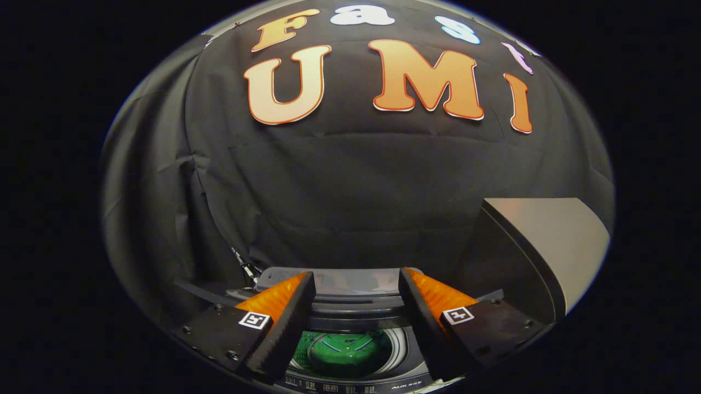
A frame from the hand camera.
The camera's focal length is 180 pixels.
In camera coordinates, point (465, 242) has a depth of 648 mm.
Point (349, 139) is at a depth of 496 mm.
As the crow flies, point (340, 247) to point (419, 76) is 762 mm.
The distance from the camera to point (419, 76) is 369 mm.
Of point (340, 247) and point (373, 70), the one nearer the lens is point (373, 70).
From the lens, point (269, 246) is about 722 mm away.
